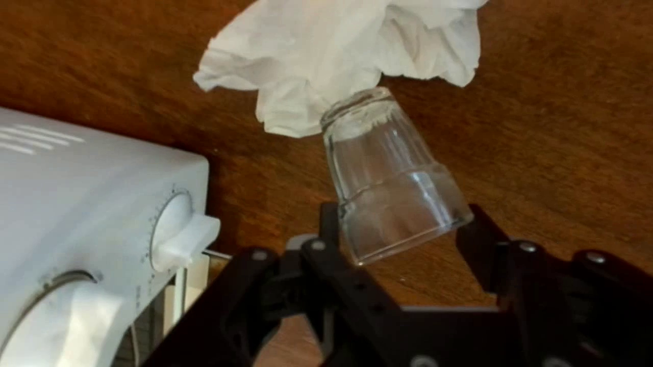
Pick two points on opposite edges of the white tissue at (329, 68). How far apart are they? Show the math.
Actual span ≈ 13.5 cm
Endpoints: (199, 68), (475, 68)
Span in the image = 475 − 199 = 276 px
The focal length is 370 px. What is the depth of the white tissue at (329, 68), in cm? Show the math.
Depth = focal length × actual span ÷ span in the image = 370 × 13.5 ÷ 276 = 18.1 cm
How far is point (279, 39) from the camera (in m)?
0.167
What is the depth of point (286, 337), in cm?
28.0
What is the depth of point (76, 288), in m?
0.123
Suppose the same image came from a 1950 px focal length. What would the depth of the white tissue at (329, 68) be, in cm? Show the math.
Depth = focal length × actual span ÷ span in the image = 1950 × 13.5 ÷ 276 = 95.4 cm
